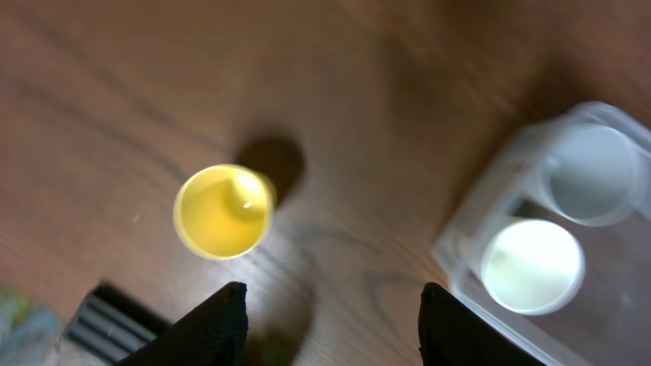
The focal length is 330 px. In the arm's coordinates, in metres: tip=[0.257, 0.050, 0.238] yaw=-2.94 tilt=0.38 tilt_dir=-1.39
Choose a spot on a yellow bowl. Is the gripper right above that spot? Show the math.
Yellow bowl: pixel (225, 197)
Going straight down, the gripper lands at: (324, 198)
Error right in the image ~ -0.102 m
Error up in the image ~ 0.001 m
Image right, in the arm's axes = (cos(yaw), sin(yaw)) = (cos(-2.94), sin(-2.94)) = (-0.980, -0.200)
Image up, in the arm's axes = (-sin(yaw), cos(yaw)) = (0.200, -0.980)
Move = error right * image right + error up * image up = -0.102 * (-0.980, -0.200) + 0.001 * (0.200, -0.980) = (0.100, 0.019) m
New position = tip + move = (0.257, 0.050) + (0.100, 0.019) = (0.357, 0.069) m
Distance to move = sqrt(0.100**2 + 0.019**2) = 0.102 m
Lined up (within 0.02 m)? 0.102 >= 0.02, so no
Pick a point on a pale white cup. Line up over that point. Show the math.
Pale white cup: pixel (591, 174)
Going straight down, the gripper lands at: (324, 198)
Error right in the image ~ 0.238 m
Error up in the image ~ 0.030 m
Image right, in the arm's axes = (cos(yaw), sin(yaw)) = (cos(-2.94), sin(-2.94)) = (-0.980, -0.200)
Image up, in the arm's axes = (-sin(yaw), cos(yaw)) = (0.200, -0.980)
Move = error right * image right + error up * image up = 0.238 * (-0.980, -0.200) + 0.030 * (0.200, -0.980) = (-0.227, -0.077) m
New position = tip + move = (0.257, 0.050) + (-0.227, -0.077) = (0.030, -0.027) m
Distance to move = sqrt((-0.227)**2 + (-0.077)**2) = 0.240 m
Lined up already (within 0.02 m)? 0.240 >= 0.02, so no
